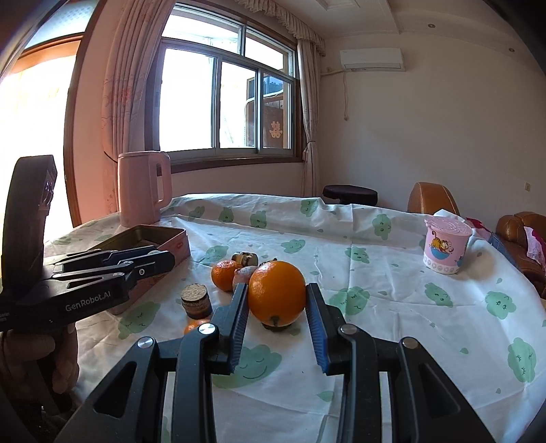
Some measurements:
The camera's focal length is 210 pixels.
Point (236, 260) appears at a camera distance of 11.9 inches.
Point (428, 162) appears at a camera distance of 70.0 inches.
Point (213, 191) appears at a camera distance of 61.2 inches.
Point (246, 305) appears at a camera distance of 4.3 inches.
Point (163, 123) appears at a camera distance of 45.2 inches.
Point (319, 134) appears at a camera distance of 96.3 inches.
